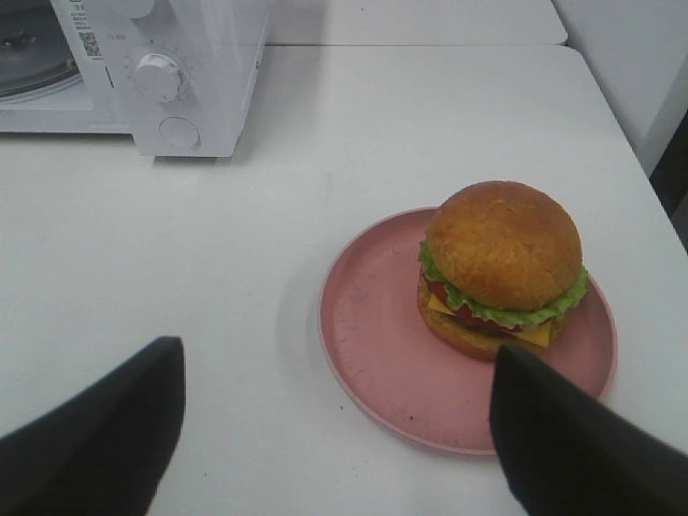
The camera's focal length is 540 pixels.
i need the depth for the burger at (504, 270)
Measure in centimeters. 32.6 centimeters
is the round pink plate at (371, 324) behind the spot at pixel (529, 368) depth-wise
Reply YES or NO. YES
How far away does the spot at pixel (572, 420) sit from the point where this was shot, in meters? 0.087 meters
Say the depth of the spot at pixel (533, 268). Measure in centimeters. 32.5 centimeters
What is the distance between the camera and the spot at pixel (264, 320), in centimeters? 41.1 centimeters
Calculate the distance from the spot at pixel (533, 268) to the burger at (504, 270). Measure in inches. 0.7 inches
